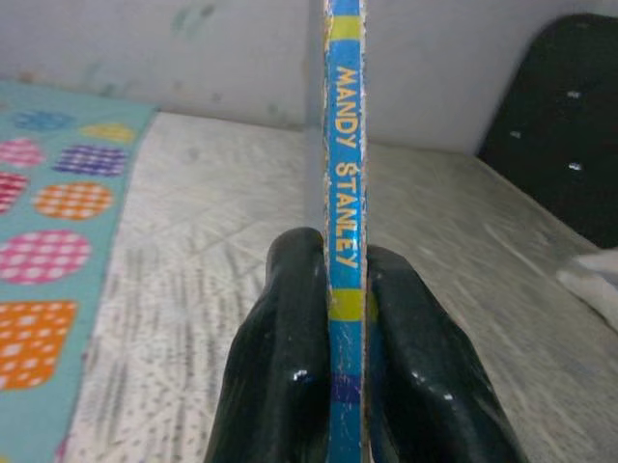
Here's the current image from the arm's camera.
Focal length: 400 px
Need to know the nearer one: point (210, 183) or point (306, 258).
Point (306, 258), by the look of it.
Answer this for the image: point (538, 304) closer to the camera than point (351, 106)?
nope
Can you tell how far point (144, 306) is from the camera in millimeters?
Close to 559 millimeters.
Can you tell how far point (520, 207) is from the camera in millimeters?
Its depth is about 1231 millimeters.
Compute the depth of point (22, 202) in camera coordinates. I need it in millimeters.
The camera is 685 millimeters from point (22, 202).
What's the spatial distance between point (144, 306) and point (210, 183) in millimeters?
Straight line: 394 millimeters.
For the log: distance between point (520, 207) and point (306, 258) in millimeters?
Approximately 1329 millimeters.
